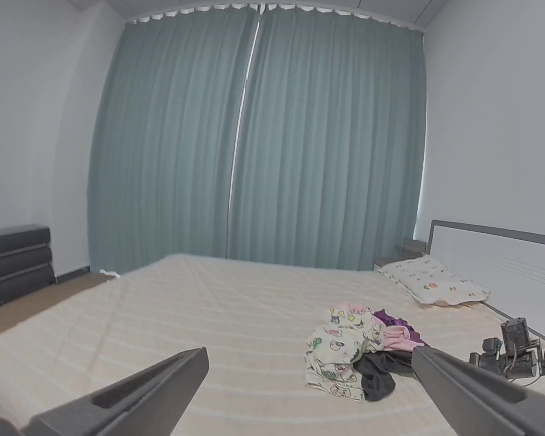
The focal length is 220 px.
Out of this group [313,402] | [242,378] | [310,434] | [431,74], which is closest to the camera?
[310,434]

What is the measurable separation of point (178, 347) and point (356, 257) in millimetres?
1686

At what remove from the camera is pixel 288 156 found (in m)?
1.899

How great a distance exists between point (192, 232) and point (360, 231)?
1515 millimetres

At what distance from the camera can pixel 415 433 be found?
26.8cm

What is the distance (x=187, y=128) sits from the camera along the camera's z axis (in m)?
1.973

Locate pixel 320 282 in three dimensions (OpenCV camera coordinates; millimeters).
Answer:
(280, 383, 1270)

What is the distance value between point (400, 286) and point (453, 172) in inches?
37.87

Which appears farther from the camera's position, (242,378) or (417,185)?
(417,185)

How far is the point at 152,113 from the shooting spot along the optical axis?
6.553ft

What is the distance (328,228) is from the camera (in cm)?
190.1

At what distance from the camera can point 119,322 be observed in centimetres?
65.6

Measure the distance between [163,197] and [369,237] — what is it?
1.938 metres

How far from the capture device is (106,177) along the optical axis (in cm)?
207.8

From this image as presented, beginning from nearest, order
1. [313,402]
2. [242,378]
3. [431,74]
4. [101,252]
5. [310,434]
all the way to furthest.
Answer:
1. [310,434]
2. [313,402]
3. [242,378]
4. [431,74]
5. [101,252]

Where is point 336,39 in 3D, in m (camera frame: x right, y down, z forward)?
(0.544, -1.750, 1.802)

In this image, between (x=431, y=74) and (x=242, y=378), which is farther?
(x=431, y=74)

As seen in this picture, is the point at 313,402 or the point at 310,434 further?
the point at 313,402

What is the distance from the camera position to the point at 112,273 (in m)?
2.153

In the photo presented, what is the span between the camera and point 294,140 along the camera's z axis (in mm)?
1889

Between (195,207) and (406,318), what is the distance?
182.9 cm

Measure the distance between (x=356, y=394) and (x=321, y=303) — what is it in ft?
1.825

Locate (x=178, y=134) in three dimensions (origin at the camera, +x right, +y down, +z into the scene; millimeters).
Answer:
(-874, -769, 1984)
